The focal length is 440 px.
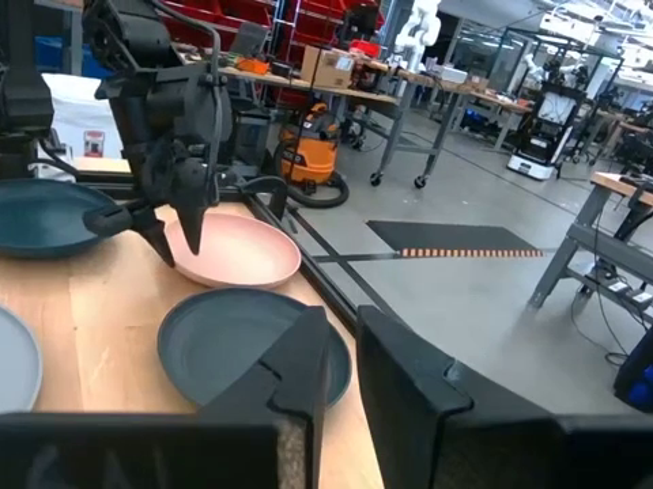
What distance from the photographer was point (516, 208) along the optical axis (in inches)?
169.61

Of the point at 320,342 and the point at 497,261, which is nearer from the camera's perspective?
the point at 320,342

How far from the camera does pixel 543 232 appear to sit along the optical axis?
3.866 m

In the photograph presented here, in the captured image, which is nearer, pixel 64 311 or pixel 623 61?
pixel 64 311

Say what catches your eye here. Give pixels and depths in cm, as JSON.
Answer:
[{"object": "vacuum cleaner", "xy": [308, 155], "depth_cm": 317.2}]

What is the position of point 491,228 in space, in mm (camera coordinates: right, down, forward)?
(1309, -124, 3612)

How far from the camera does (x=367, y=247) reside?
8.924ft

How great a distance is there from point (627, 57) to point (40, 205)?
645.2 cm

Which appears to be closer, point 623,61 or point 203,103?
point 203,103

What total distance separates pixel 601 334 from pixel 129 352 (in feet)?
9.073

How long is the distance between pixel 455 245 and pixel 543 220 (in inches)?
61.99

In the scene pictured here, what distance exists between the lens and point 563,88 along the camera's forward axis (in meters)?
5.090

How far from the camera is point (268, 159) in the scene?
315.5cm

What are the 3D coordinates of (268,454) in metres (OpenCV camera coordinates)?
(-0.005, 0.017, 0.035)

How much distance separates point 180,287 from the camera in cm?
51.3

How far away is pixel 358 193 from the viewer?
351.9 centimetres

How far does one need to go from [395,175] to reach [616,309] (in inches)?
81.75

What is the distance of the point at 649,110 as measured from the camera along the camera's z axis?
16.817 feet
